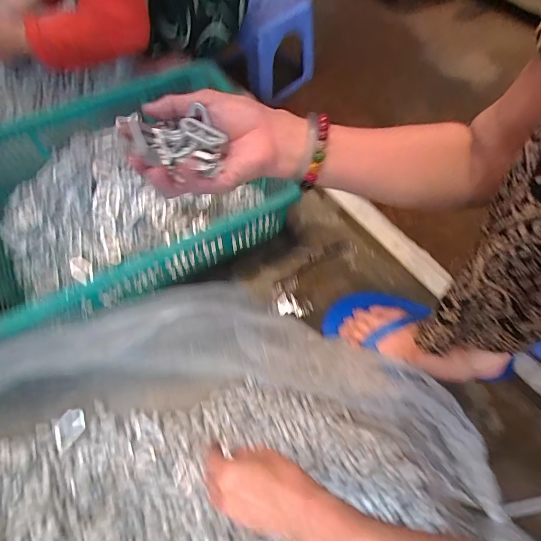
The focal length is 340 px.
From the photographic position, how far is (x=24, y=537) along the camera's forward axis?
0.345m

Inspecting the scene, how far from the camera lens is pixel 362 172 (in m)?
0.312

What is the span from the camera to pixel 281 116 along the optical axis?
0.965ft

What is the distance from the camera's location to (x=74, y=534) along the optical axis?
0.342 meters

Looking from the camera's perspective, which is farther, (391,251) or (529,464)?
(391,251)

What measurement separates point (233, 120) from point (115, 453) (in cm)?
40.6

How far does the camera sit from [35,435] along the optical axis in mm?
424

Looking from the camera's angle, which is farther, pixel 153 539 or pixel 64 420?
pixel 64 420

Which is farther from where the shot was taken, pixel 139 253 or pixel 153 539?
pixel 139 253

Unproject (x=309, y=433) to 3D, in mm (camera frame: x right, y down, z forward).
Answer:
(48, 200, 414)

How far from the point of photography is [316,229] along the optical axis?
0.591 meters

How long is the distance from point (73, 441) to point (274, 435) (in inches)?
10.01

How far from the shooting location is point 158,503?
37.8cm

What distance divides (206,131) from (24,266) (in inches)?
16.58

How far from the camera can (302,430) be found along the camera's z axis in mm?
417

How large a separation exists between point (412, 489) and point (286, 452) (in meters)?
0.153

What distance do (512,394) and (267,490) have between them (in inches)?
14.70

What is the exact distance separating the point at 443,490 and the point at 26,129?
0.787 meters

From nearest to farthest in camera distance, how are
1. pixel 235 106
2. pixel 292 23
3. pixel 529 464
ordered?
pixel 235 106 < pixel 529 464 < pixel 292 23

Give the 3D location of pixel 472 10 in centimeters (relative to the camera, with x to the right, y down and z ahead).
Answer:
(71.2, -91.6, 118.5)

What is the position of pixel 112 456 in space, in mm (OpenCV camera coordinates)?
(-193, 227, 411)

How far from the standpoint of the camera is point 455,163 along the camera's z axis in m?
0.313

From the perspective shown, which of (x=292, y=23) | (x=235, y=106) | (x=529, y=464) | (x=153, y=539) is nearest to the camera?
(x=235, y=106)
